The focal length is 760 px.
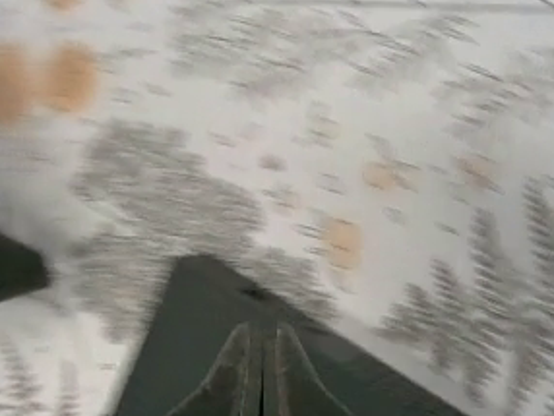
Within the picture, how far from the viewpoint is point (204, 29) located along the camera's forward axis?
288 mm

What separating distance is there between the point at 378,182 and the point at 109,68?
125 mm

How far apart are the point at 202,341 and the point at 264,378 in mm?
148

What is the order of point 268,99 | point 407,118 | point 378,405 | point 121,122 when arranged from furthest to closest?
1. point 121,122
2. point 268,99
3. point 407,118
4. point 378,405

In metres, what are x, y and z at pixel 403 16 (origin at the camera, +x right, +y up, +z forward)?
(0.041, 0.062, 0.251)

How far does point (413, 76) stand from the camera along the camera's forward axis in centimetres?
24.9

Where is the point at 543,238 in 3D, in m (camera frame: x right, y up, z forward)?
(0.080, -0.009, 0.229)

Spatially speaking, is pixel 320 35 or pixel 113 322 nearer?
pixel 320 35

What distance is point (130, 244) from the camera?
30.3 centimetres

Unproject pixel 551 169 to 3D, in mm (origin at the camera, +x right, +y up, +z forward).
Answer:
(82, 11, 229)

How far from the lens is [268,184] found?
0.274m

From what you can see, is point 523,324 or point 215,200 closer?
point 523,324

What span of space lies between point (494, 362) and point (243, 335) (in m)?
0.127

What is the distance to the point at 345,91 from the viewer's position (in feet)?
0.855

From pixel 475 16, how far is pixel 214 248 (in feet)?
0.400

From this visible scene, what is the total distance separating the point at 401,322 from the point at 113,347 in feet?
0.404

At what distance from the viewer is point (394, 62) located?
9.94 inches

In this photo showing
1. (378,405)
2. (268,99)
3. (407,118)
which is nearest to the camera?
(378,405)

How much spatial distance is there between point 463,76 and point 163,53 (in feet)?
0.386

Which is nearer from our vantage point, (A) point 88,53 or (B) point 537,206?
(B) point 537,206

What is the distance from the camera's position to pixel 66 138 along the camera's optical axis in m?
0.320

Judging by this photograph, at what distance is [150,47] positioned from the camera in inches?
11.80

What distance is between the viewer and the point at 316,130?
265 millimetres
